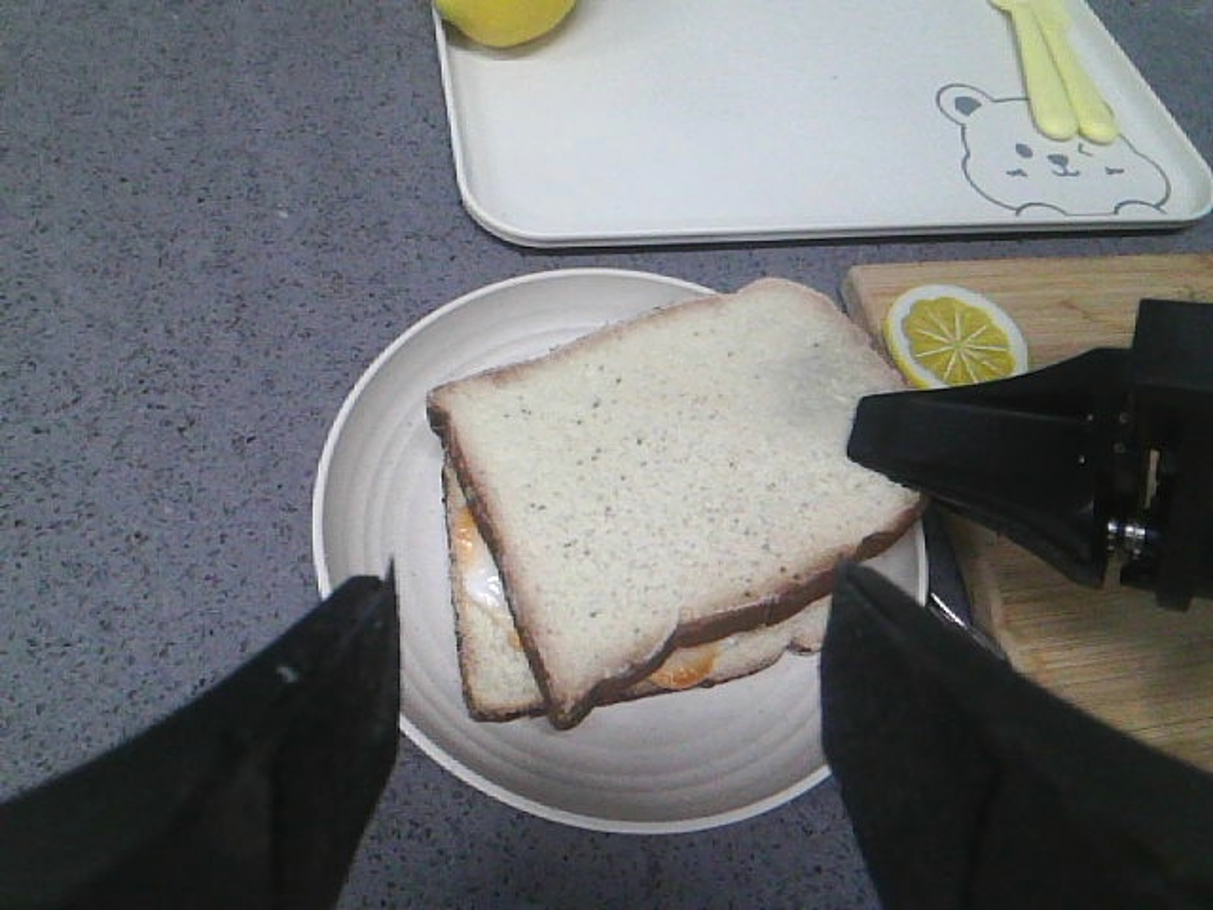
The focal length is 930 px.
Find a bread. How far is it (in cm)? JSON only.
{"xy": [658, 478], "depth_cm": 28.5}
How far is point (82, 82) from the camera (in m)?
0.41
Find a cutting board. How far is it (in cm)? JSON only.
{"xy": [1122, 658], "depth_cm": 31.3}
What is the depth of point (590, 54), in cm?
46.8
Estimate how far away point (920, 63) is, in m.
0.51
